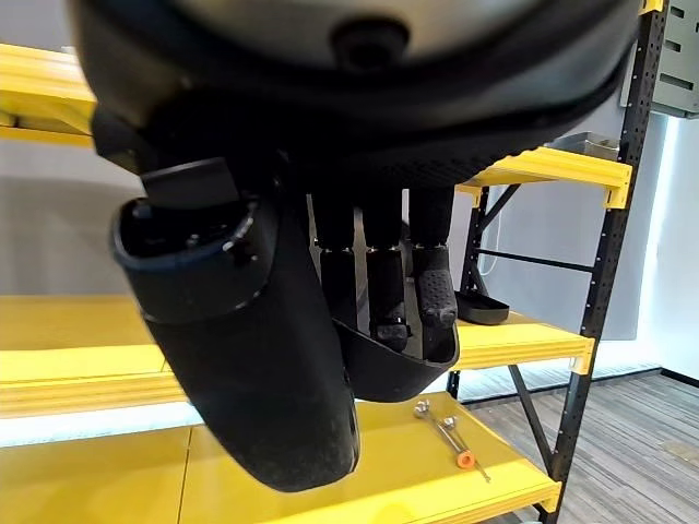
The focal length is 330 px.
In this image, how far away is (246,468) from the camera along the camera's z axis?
3.27 inches

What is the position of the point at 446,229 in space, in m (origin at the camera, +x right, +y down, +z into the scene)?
(0.036, -0.015, 0.120)

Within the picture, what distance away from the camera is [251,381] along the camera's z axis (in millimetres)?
69

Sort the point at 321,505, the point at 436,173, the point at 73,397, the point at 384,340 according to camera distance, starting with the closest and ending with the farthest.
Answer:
the point at 436,173 → the point at 384,340 → the point at 73,397 → the point at 321,505

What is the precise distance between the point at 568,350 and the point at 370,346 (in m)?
0.78

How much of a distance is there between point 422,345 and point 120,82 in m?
0.11

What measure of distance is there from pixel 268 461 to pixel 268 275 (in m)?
0.05

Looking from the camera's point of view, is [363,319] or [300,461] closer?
[300,461]

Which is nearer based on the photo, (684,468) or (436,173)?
(436,173)

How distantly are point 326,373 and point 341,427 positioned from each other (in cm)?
1.8

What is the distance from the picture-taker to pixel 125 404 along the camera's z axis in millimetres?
425

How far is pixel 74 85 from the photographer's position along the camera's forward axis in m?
0.37

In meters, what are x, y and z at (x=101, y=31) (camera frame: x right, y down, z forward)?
(-0.033, -0.032, 0.043)

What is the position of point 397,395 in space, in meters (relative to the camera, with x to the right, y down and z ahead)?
(0.016, 0.039, 0.105)

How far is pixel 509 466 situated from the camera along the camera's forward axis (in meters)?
0.86

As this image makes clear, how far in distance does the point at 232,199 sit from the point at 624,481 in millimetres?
1598

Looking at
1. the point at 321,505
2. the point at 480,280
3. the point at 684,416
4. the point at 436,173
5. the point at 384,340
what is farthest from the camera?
the point at 684,416

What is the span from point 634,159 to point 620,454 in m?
1.16

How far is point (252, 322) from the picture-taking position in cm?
6.3

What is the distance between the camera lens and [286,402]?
7.3 cm

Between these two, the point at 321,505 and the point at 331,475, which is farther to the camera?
the point at 321,505

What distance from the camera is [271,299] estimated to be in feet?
0.21

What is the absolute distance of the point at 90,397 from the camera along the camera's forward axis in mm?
412
